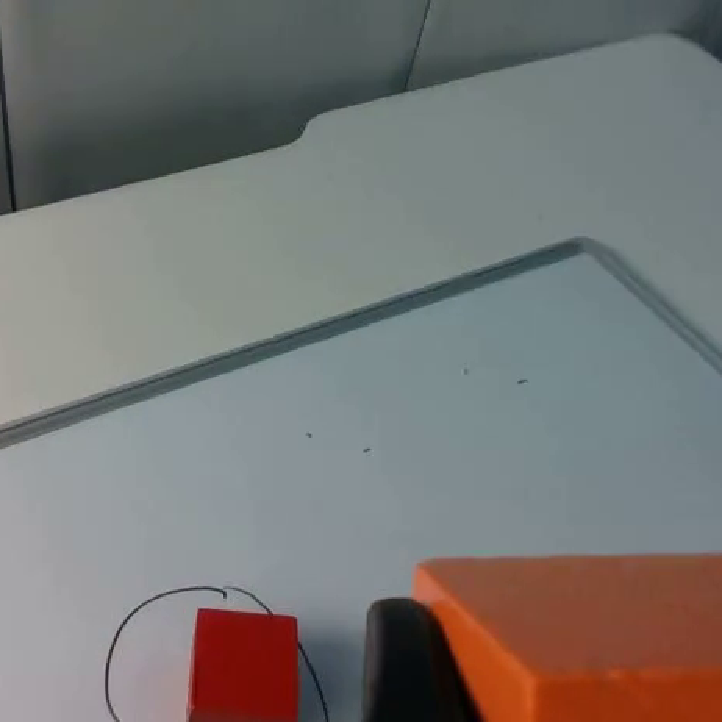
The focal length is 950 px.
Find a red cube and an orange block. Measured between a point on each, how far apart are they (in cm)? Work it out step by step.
Red cube: at (244, 663), depth ≈ 44.8 cm
Orange block: at (583, 652), depth ≈ 9.1 cm
Gap across the image ≈ 11.1 cm
Depth gap = 44.8 - 9.1 = 35.7 cm
Straight-line distance = √(gap across the image² + depth gap²) = √(11.1² + 35.7²) = 37.4 cm
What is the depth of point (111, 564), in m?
0.530
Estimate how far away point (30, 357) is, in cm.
62.9
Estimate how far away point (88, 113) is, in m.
0.773
